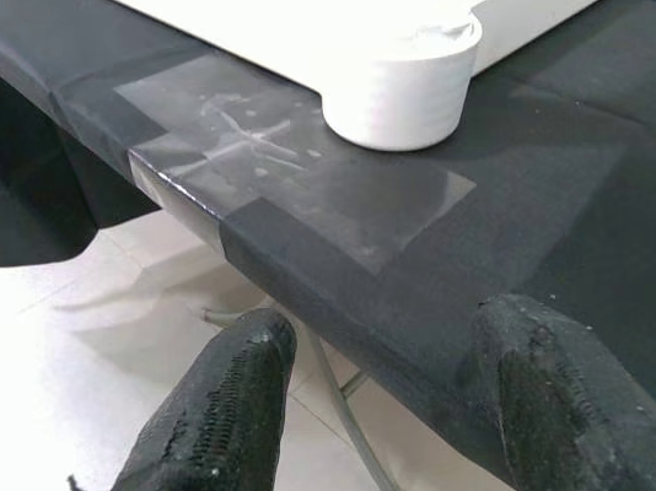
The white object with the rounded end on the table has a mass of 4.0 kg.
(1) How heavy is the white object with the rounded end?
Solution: The white object with the rounded end has a mass of 4.0 kg.
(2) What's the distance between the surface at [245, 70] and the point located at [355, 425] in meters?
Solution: 0.70
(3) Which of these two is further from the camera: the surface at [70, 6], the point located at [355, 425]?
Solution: point located at [355, 425]
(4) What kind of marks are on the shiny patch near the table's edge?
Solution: The shiny patch has whitish scuffs and streaks, some of them crossing each other.
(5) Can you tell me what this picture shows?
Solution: Two dark gripper fingers reach toward the edge of a table with a black covering, where a white object with a rounded end sits beside a shiny, scuffed patch, above a pale tiled floor.
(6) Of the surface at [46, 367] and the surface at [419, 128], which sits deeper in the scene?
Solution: surface at [46, 367]
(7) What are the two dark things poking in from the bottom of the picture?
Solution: The gripper's fingers
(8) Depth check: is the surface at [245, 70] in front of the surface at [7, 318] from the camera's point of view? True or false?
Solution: true
